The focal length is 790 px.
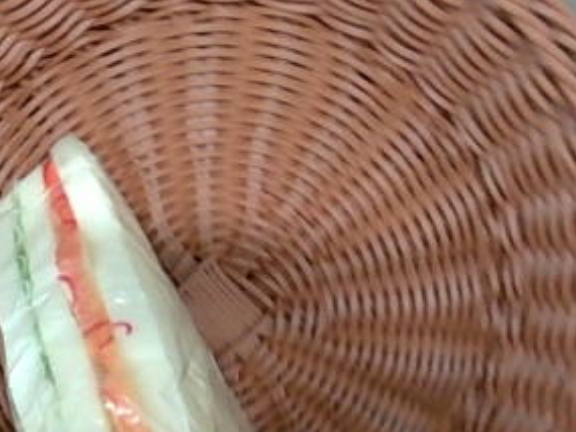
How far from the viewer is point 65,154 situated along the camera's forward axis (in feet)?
0.853

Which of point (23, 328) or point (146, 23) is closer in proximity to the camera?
point (23, 328)

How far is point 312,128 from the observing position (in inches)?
11.65

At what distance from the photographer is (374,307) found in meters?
0.303

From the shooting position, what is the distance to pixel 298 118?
0.966 ft

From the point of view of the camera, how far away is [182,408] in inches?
7.90

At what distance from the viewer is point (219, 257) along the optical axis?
0.293 m

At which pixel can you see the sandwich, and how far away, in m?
(118, 378), 0.202 m

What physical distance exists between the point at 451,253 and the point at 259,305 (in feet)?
0.241

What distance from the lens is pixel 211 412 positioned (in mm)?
213

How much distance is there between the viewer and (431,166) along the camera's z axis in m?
0.301

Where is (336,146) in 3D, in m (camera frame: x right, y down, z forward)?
(0.016, -0.024, 0.297)

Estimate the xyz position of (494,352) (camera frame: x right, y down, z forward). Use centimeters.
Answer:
(7.7, 5.2, 30.8)

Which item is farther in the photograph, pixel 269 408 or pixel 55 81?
pixel 269 408

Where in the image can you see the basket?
(419, 227)

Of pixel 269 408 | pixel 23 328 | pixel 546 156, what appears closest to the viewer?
pixel 23 328

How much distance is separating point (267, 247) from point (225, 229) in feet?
0.057

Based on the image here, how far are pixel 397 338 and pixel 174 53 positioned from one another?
0.134 metres

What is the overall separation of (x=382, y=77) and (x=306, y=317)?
0.299 feet
